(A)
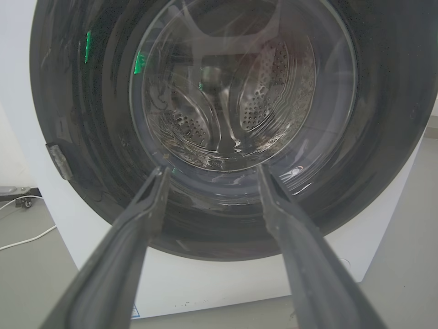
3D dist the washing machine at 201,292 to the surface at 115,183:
32.4cm
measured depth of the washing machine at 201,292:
48.1cm
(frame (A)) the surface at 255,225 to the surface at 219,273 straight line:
16.3cm
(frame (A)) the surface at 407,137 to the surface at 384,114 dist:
5.2cm
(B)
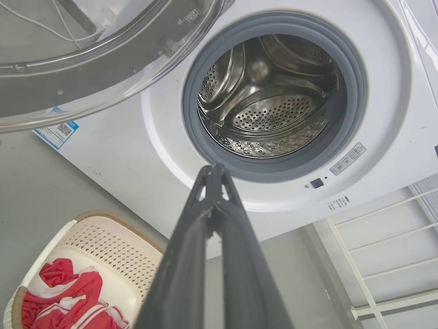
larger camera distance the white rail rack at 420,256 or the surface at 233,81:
The white rail rack at 420,256
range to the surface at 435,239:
142.3cm
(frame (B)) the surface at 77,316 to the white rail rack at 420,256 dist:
196.6cm
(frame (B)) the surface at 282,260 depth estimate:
129.4cm
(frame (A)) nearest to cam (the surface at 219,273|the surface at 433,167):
The surface at 219,273
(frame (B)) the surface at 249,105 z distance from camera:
81.6cm
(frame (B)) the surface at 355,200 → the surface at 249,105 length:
47.1cm
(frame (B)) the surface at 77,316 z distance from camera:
37.1cm
